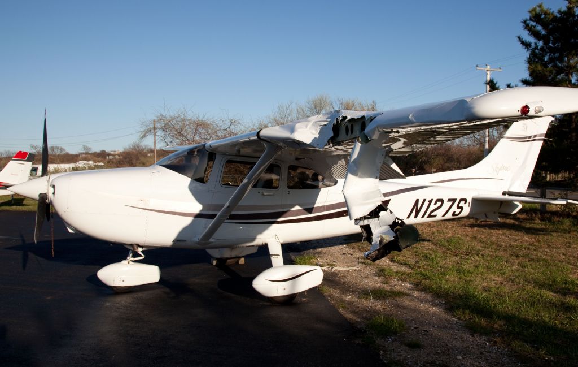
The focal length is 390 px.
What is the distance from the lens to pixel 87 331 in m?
4.66

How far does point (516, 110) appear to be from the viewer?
2764 mm

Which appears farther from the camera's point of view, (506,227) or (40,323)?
(506,227)

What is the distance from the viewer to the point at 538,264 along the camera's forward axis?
741cm

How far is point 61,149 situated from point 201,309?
3094 inches

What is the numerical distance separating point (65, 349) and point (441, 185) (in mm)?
6959

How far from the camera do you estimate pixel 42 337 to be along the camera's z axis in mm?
4434

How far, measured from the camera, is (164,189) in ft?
19.5

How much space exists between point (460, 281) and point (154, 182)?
5.20m

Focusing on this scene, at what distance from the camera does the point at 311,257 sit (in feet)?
27.6

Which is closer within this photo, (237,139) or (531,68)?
(237,139)

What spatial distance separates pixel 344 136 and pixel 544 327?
3.25m

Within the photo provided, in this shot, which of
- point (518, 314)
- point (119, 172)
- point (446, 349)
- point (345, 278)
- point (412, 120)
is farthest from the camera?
point (345, 278)

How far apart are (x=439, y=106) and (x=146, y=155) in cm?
4027

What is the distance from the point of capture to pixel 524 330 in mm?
4504

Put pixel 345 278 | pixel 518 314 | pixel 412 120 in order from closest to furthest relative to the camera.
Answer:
pixel 412 120, pixel 518 314, pixel 345 278

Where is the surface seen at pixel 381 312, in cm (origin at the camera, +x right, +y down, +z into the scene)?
(127, 176, 536)

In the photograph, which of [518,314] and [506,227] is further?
[506,227]

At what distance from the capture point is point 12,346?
4.19 metres

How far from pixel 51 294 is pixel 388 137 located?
5.53m

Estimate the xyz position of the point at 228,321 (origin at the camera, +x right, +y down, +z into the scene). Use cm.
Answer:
(-78, 179, 507)

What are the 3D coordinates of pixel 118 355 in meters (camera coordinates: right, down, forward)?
(-1.76, 1.77, 4.04)

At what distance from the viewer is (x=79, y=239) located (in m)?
10.9
